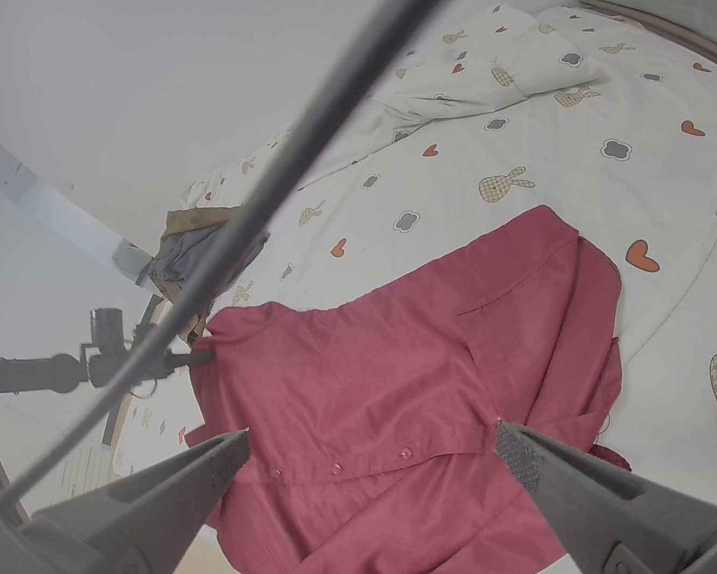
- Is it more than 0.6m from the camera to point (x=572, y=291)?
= no
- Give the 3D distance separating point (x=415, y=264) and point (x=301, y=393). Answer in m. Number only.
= 0.242
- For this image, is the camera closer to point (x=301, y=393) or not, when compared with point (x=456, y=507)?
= no
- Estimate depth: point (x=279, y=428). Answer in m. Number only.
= 0.363
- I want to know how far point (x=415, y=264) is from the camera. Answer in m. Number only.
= 0.392
